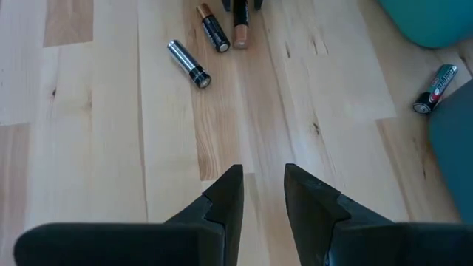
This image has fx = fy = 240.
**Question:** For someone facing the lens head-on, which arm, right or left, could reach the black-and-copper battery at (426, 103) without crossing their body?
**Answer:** left

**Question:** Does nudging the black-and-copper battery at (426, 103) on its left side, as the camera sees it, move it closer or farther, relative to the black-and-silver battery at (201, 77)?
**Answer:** farther

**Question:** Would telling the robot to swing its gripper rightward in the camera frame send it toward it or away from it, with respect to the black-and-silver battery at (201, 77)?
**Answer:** away from it

